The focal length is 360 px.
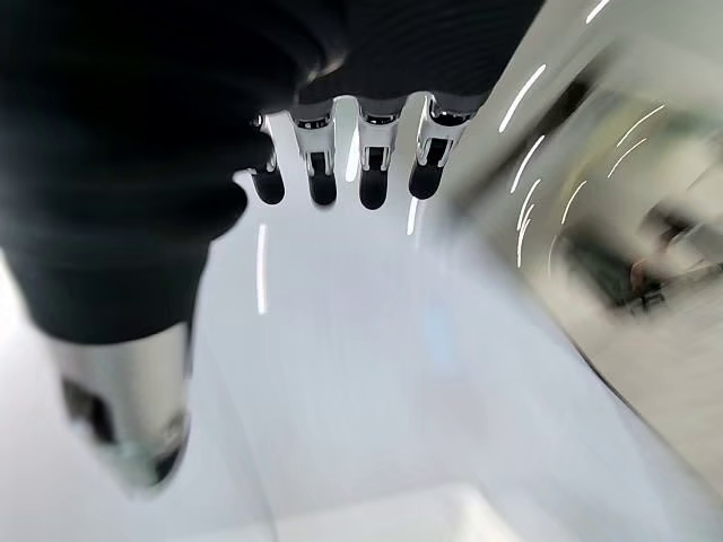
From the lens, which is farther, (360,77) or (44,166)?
(360,77)

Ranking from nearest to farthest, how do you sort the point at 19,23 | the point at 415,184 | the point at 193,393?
1. the point at 19,23
2. the point at 415,184
3. the point at 193,393

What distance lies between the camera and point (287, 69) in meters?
0.057

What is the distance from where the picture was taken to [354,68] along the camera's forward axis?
7.4 cm

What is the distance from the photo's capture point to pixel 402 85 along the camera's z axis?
8.1cm

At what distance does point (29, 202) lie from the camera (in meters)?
0.047

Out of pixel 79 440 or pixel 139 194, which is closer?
pixel 139 194

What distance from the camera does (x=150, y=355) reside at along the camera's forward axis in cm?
7.2

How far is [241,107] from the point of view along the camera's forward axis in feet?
0.182

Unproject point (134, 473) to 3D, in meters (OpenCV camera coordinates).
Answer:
(-0.051, 0.045, 0.087)

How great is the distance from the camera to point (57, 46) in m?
0.039

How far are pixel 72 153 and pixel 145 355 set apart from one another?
41 mm

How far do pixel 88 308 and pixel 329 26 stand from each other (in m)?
0.062

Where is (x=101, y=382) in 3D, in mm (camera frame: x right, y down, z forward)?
(-48, 18, 70)

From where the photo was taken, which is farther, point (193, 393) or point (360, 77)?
point (193, 393)

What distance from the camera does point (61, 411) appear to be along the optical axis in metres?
0.332

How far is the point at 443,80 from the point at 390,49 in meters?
0.017

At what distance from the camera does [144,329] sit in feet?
0.217

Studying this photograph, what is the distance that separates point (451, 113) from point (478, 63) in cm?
3.0

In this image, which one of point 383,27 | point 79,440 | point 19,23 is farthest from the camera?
point 79,440

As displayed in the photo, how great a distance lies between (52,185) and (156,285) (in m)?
0.021

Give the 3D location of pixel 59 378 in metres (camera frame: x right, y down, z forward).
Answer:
(-0.057, 0.018, 0.072)

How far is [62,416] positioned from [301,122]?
37.0 cm
